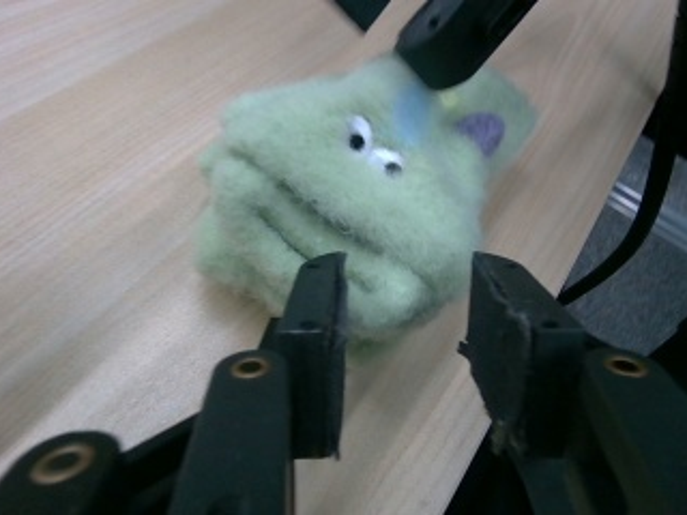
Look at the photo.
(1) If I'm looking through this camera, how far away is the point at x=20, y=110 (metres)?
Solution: 0.170 m
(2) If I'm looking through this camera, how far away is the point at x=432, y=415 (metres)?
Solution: 0.135 m
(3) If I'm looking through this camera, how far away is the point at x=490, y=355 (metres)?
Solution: 0.085 m
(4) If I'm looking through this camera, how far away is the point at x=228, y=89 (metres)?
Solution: 0.190 m
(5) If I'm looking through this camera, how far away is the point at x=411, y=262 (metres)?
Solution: 0.111 m
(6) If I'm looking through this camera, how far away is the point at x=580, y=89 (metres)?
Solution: 0.223 m
